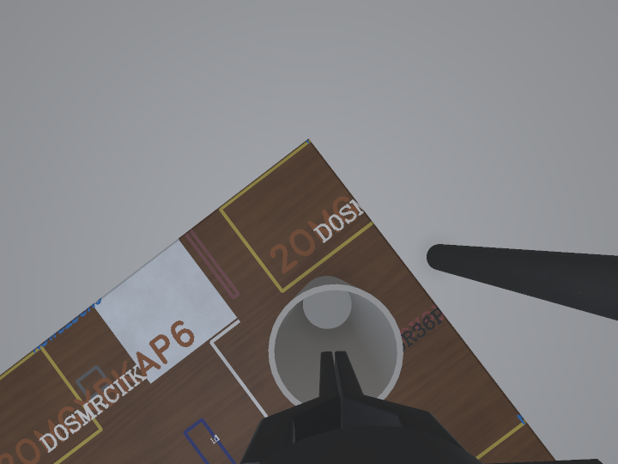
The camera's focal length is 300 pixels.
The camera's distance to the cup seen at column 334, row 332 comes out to 24.8 cm.
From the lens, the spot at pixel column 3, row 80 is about 107.8 cm away.
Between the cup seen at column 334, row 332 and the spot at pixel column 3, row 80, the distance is 151.6 cm.
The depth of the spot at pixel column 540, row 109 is 103.8 cm.
